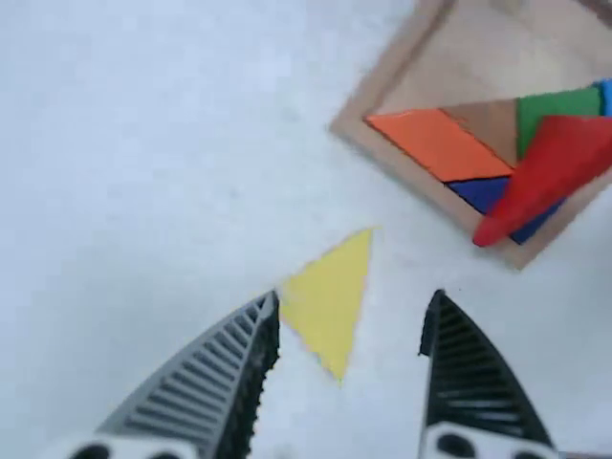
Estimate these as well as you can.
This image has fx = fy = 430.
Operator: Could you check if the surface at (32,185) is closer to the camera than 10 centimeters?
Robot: Nope.
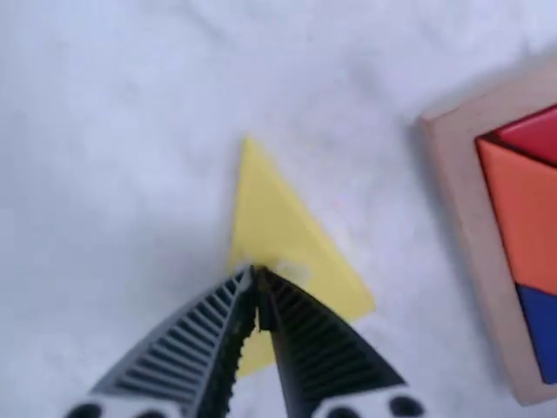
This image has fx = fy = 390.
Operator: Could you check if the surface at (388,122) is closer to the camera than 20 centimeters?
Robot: Yep.
